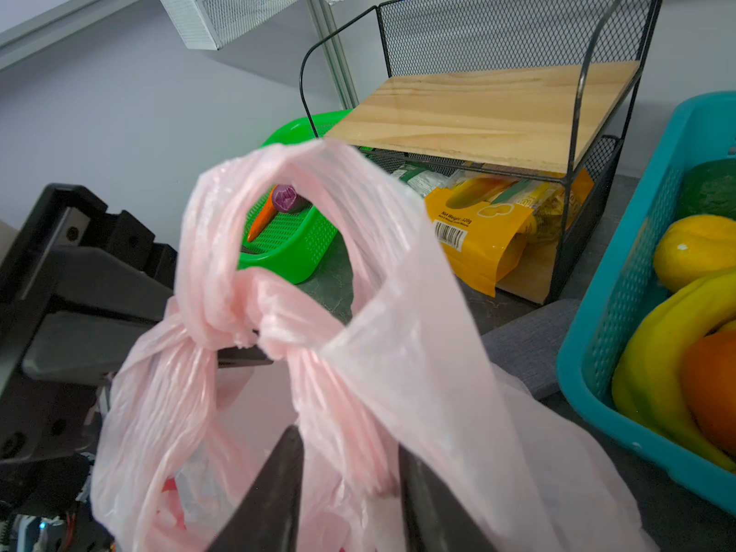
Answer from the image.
camera-to-point (5, 330) distance (cm)	10
front-most of the loose knot at (233, 315), point (715, 263)	loose knot at (233, 315)
depth of point (698, 130) (cm)	33
3D dist the loose knot at (233, 315) to point (715, 263) (cm)	37
point (415, 151) depth estimate (cm)	31
camera-to-point (605, 73) distance (cm)	29
estimated 3D distance, point (15, 454) to point (698, 130) (cm)	54
point (15, 454) depth (from camera) (cm)	10
